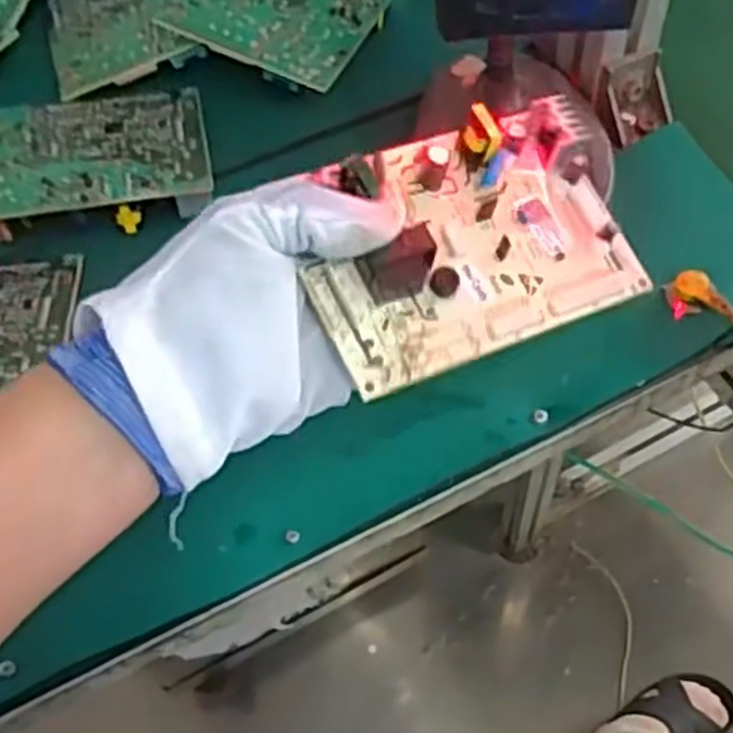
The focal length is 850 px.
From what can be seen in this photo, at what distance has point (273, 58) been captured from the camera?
0.494 meters

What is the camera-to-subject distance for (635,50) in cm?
47.2

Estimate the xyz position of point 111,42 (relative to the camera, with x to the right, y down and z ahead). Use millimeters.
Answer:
(-138, -176, 528)

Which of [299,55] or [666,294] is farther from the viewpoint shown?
[299,55]

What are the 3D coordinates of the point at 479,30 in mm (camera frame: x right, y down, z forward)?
(43, -121, 329)

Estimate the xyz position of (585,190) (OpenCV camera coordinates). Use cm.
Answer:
(9.7, -7.6, 37.9)

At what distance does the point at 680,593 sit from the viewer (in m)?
1.048

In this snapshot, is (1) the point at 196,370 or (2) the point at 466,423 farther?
(2) the point at 466,423

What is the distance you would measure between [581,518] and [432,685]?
0.314 metres

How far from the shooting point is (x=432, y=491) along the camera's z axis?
0.380 m

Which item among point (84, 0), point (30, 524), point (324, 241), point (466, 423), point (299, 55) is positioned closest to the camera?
point (30, 524)

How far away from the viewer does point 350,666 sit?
1063 millimetres

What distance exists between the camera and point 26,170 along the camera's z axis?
0.466 meters

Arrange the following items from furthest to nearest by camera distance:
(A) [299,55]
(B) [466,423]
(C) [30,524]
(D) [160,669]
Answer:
1. (D) [160,669]
2. (A) [299,55]
3. (B) [466,423]
4. (C) [30,524]

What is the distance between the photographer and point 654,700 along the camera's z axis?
3.131 ft

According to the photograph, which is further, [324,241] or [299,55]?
[299,55]

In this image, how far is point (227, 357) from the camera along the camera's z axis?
1.021ft

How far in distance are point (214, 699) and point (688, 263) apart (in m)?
0.831

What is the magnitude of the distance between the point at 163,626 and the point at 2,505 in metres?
0.095

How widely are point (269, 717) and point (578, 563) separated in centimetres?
44.6

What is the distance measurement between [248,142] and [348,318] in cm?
18.4

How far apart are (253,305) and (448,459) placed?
0.121 meters

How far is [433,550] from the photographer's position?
3.668 ft
